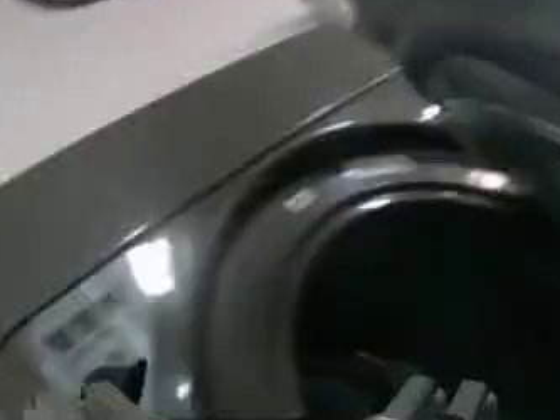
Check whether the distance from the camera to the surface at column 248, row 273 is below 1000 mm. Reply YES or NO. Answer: YES
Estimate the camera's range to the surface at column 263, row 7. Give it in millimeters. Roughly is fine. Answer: around 2489 mm
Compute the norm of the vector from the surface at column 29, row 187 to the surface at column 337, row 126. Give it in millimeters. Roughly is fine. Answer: around 329 mm
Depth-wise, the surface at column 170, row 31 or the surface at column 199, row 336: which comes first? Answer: the surface at column 199, row 336
